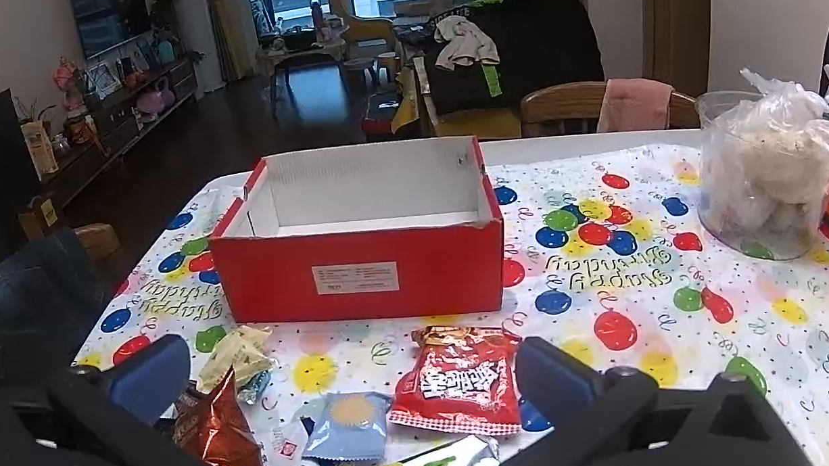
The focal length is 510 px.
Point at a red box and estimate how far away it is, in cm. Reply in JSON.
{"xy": [371, 199], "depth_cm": 66.6}
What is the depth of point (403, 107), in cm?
234.9
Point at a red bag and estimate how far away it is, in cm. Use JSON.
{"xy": [458, 389], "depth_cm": 37.9}
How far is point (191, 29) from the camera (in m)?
4.493
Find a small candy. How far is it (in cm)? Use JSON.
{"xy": [352, 429], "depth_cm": 36.2}
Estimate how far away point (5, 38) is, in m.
2.352
